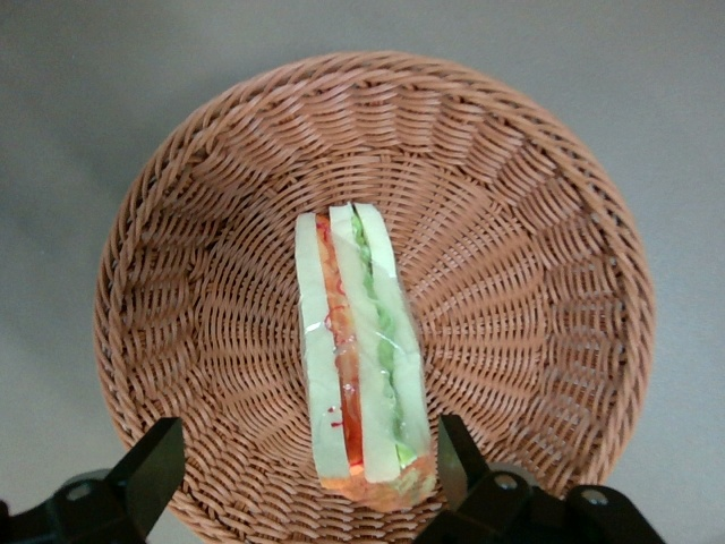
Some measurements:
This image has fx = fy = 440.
[request] Give the range difference of pixel <47, 94> relative to pixel <479, 456>.
1) 3.5 cm
2) 14.9 cm
3) 1.7 cm
4) 7.3 cm
[reply] 2)
[request] Give the range difference of pixel <34, 495> relative to pixel <231, 40>.
1) 9.3 cm
2) 6.0 cm
3) 14.3 cm
[reply] 2)
[request] Give the range difference of pixel <282, 43> relative to pixel <344, 91>.
1) 1.6 cm
2) 2.5 cm
3) 4.0 cm
4) 1.0 cm
[reply] 3)
[request] How far do you reckon pixel <282, 43> is from pixel <231, 40>?
1) 6.1 cm
2) 25.0 cm
3) 12.4 cm
4) 3.0 cm
[reply] 4)
[request] Camera distance of pixel <150, 313>?
1) 15.0 cm
2) 9.0 cm
3) 41.3 cm
4) 24.8 cm
[reply] 4)
[request] Q: distance between pixel <150, 313> and pixel <344, 91>?
1) 16.2 cm
2) 22.8 cm
[reply] 1)
[request] distance pixel <34, 495> and pixel <479, 456>
1) 35.3 cm
2) 61.8 cm
[reply] 1)
